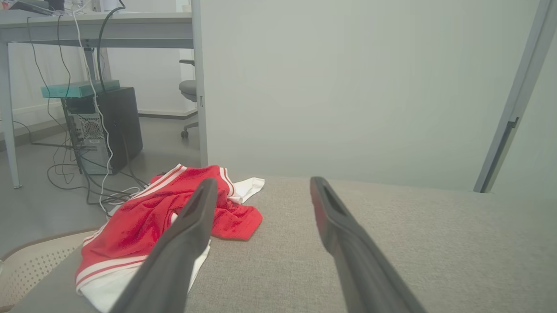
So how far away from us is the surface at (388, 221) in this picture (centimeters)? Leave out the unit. 37.5
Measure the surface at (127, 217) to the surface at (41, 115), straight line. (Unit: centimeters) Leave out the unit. 255.5
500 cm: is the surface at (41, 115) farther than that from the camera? Nope.
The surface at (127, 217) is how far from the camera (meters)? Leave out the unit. 0.282
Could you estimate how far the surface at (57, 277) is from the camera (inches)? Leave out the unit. 10.5
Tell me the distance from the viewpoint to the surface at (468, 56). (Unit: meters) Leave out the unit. 0.700
